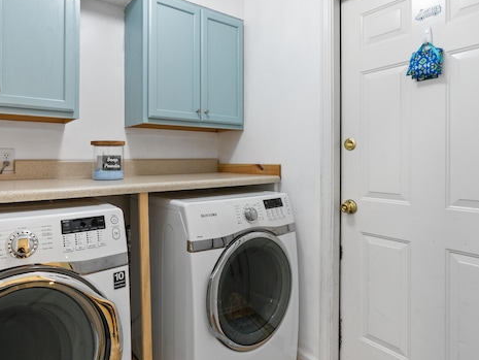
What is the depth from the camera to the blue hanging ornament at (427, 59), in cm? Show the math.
Edge pixels: (425, 42), (424, 80)
Physical span parallel to the image plane ≈ 16.6 cm
Apparent span = √((425 - 424)² + (80 - 42)²) = 38 px
Focal length ≈ 320 px
Distance from the camera = focal length × physical span / apparent span = 320 × 16.6 / 38 = 139.8 cm
